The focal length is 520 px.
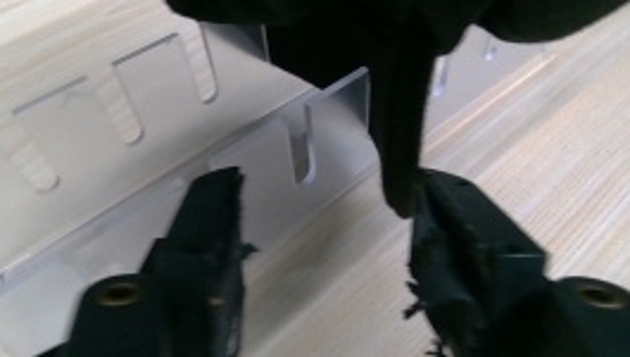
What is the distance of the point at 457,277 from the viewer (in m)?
0.087

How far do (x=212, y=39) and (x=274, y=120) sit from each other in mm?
66

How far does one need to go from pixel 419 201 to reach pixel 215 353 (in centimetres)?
5.6

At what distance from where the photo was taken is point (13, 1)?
336 millimetres

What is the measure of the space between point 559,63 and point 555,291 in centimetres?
25.8

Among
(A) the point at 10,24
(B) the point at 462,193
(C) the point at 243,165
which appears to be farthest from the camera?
(A) the point at 10,24

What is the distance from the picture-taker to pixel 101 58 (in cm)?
29.7

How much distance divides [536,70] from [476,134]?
64 millimetres

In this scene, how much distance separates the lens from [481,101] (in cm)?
27.0

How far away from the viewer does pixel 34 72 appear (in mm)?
288

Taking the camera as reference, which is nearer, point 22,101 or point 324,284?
point 324,284

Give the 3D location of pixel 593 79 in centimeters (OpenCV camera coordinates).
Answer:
(15.0, -5.3, 28.8)

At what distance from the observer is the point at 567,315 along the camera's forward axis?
0.069 metres

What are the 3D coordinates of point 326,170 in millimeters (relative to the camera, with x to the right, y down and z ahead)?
(4, -3, 207)

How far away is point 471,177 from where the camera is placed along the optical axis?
0.244 metres

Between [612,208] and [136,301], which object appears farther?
[612,208]

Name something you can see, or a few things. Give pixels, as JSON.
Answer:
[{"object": "clear slotted rack", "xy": [139, 163]}]

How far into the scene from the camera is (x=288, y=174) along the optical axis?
18.9cm
